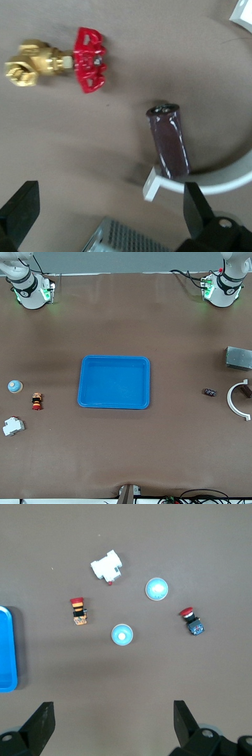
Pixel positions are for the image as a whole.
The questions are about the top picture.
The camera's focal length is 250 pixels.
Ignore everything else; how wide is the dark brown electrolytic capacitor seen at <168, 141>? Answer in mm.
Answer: About 24 millimetres.
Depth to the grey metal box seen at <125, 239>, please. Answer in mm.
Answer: About 247 millimetres.
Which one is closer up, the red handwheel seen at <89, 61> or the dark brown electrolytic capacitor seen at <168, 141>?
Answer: The red handwheel.
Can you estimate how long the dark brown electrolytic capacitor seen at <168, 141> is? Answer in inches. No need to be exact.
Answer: About 3 inches.
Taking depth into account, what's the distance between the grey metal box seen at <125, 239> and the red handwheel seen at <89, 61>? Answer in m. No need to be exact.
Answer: About 0.18 metres.
